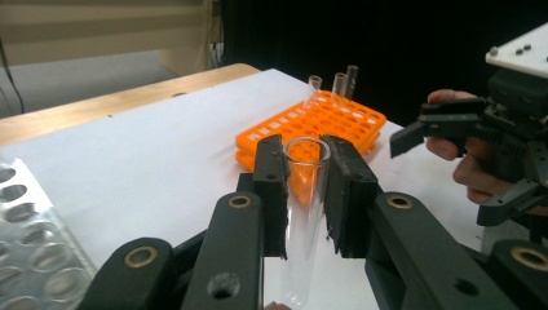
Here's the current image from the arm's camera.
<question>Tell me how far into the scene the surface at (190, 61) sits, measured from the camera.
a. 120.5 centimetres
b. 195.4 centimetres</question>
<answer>b.</answer>
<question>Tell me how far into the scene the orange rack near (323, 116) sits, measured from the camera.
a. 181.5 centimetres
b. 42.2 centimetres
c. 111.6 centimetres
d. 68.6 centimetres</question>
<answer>b.</answer>
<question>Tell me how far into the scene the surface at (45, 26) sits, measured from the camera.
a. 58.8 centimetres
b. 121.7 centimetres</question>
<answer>b.</answer>
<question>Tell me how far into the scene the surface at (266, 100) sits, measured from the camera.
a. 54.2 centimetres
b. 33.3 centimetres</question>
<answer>a.</answer>
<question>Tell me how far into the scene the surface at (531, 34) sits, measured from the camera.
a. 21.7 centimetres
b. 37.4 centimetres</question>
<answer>a.</answer>
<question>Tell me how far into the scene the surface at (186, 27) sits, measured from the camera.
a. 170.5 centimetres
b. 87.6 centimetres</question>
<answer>a.</answer>
